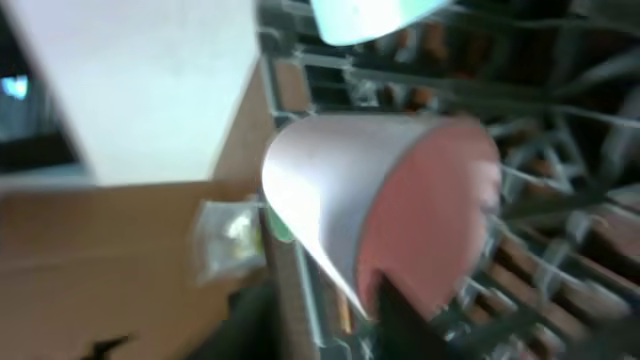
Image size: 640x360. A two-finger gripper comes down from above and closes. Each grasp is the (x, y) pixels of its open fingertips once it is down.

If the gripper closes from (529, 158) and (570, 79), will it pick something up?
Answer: No

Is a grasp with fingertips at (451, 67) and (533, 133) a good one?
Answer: Yes

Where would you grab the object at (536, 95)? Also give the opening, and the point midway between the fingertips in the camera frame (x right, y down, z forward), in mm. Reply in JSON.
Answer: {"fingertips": [[466, 55], [510, 144]], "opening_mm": 49, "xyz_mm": [79, -37, 149]}

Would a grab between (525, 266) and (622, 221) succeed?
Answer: No

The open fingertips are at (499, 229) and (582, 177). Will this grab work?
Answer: Yes

